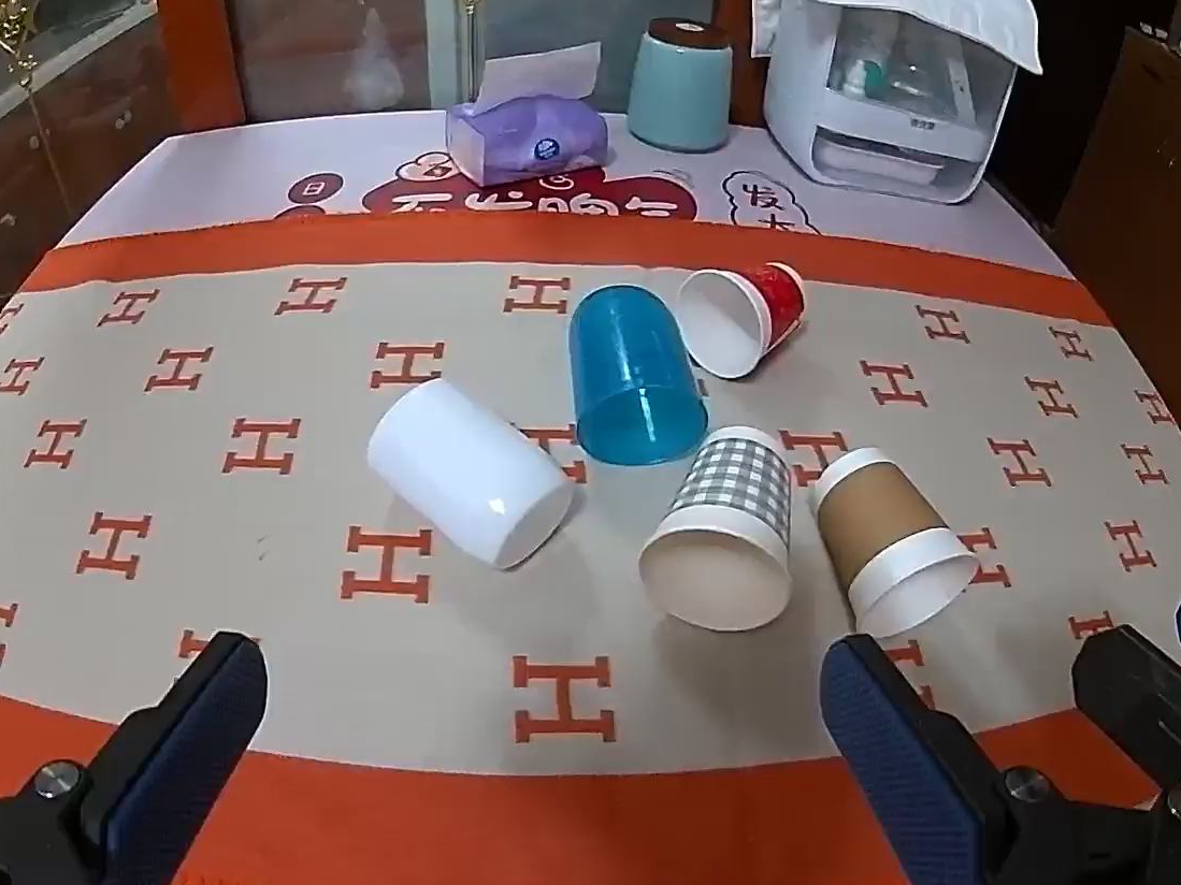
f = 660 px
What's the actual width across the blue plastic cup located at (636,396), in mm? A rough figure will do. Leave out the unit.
66
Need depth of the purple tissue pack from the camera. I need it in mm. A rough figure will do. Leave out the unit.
570
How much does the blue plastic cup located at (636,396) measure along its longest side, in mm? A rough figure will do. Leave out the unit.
109
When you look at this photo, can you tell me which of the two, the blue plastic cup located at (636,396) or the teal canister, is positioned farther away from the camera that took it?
teal canister
